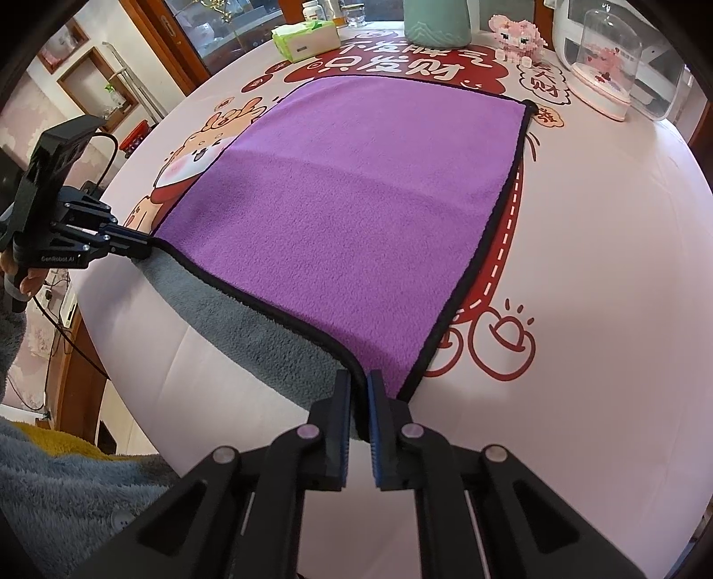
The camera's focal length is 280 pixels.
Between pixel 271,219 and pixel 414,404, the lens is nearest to pixel 414,404.
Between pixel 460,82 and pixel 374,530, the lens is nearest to pixel 374,530.
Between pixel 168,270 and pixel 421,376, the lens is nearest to pixel 421,376.
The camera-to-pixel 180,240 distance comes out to 22 centimeters.
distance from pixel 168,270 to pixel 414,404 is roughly 23 centimeters
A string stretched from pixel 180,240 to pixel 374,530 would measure 28 centimeters.
